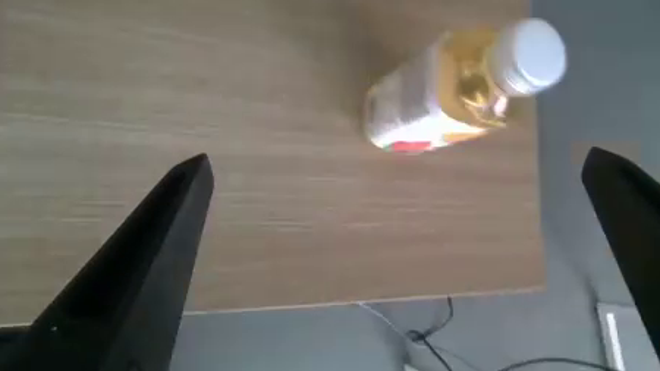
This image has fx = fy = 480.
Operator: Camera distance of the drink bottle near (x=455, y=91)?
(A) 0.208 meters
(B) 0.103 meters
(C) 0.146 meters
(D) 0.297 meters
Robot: (D)
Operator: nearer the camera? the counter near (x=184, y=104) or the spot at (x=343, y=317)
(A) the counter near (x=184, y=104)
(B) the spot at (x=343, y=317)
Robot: (A)
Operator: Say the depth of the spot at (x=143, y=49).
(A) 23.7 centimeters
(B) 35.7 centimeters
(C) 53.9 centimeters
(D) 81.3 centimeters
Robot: (B)
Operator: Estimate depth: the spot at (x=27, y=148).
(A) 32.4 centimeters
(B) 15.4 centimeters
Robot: (A)
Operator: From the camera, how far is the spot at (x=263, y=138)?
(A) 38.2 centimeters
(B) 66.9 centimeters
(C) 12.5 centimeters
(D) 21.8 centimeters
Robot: (A)
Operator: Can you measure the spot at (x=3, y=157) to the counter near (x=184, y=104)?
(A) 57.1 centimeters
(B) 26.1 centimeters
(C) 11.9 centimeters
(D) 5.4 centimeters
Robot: (C)
